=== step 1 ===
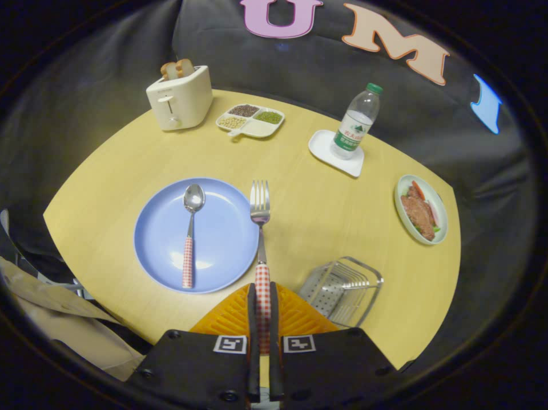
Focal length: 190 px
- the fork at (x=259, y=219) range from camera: 204 mm
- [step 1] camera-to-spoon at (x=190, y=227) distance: 279 mm
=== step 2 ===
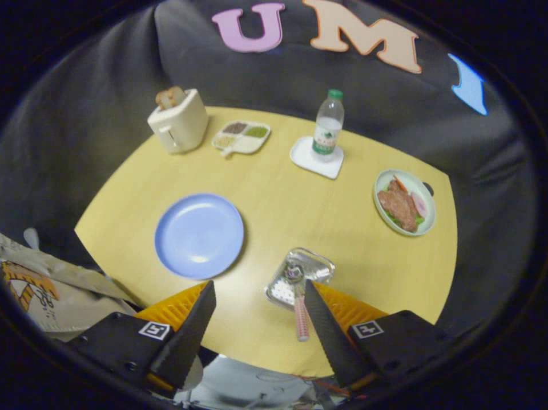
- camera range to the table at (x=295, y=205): 412 mm
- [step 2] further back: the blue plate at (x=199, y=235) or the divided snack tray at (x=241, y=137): the divided snack tray
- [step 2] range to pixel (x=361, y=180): 441 mm
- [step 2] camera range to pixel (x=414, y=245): 336 mm
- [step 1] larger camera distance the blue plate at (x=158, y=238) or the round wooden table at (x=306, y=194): the round wooden table
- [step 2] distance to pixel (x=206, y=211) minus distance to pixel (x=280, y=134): -150 mm
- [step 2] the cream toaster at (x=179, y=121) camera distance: 415 mm
